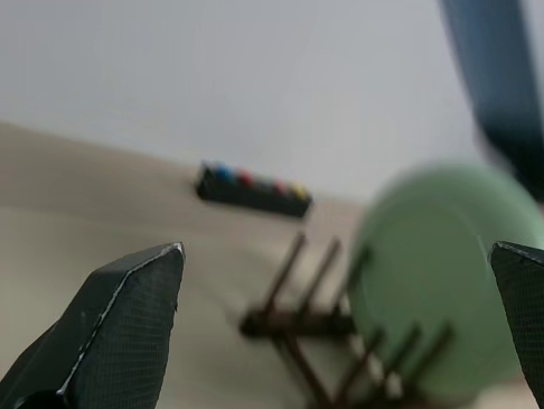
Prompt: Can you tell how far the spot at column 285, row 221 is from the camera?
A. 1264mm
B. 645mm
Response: B.

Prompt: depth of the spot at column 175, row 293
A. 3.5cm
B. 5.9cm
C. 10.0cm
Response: C.

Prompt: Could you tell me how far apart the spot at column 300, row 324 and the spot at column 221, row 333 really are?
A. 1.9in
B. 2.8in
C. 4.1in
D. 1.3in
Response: B.

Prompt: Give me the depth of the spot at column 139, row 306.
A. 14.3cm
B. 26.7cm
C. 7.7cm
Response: C.

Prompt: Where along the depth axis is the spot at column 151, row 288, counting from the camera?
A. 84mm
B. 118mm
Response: A.

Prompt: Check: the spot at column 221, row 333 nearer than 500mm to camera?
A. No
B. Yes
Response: B.

